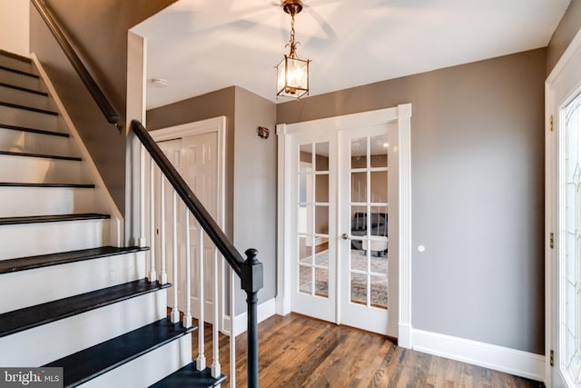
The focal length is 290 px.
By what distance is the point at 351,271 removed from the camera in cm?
294

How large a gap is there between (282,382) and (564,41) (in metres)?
2.86

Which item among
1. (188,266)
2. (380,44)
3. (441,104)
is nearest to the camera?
(188,266)

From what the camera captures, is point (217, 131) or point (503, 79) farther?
point (217, 131)

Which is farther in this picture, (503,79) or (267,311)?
(267,311)

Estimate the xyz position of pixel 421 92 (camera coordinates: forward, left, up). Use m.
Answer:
(2.53, -1.16, 0.90)

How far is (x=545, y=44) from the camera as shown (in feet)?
6.72

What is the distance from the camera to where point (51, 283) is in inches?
54.5

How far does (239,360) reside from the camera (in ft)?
7.73

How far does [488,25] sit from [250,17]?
1519 millimetres

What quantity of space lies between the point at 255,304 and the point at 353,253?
186cm

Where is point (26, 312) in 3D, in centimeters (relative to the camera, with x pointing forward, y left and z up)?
(126, 116, -52)

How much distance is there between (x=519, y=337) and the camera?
2.16m

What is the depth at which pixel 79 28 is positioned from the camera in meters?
2.13

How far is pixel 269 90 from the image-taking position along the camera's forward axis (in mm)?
2965

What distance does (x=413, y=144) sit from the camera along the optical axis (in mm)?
2561

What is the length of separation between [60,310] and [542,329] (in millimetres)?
3015

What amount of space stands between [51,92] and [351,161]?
267 centimetres

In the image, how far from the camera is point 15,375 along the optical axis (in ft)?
3.69

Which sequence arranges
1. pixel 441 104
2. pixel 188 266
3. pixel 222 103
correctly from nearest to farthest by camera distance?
pixel 188 266
pixel 441 104
pixel 222 103

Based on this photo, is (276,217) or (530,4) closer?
(530,4)

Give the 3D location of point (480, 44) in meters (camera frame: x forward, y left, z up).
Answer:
(2.07, -1.37, 1.07)

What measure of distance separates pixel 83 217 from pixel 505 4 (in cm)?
270
